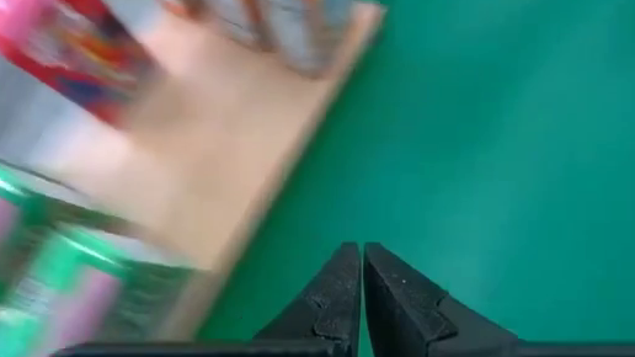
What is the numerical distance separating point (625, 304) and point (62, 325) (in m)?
0.398

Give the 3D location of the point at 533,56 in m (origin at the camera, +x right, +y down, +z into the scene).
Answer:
(0.213, -0.121, 0.390)

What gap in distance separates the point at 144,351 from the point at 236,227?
297mm

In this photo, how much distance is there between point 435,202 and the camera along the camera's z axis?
0.358 m

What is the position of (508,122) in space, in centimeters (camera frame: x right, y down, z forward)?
(18.1, -5.3, 37.3)

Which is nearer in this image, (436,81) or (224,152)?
(224,152)

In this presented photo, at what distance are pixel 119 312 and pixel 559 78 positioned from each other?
0.414 metres

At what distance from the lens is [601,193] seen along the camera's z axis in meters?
0.345

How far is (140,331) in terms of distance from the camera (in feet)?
0.779

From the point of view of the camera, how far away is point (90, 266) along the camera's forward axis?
0.659 ft

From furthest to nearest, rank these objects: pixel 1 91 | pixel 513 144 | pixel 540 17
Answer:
pixel 1 91 → pixel 540 17 → pixel 513 144

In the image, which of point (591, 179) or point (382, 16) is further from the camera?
point (382, 16)

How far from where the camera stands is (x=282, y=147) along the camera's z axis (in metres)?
0.343

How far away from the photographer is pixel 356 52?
36.1 cm

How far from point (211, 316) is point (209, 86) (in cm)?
20.6

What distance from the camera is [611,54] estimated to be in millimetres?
382

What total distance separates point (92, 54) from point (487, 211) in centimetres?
34.2

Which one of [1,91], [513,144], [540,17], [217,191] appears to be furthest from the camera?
[1,91]

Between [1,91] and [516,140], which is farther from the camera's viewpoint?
[1,91]

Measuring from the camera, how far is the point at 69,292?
0.197 metres

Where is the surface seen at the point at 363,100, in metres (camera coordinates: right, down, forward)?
(0.046, -0.077, 0.394)

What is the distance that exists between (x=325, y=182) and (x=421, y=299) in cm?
30.3

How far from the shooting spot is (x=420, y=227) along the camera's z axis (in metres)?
0.352
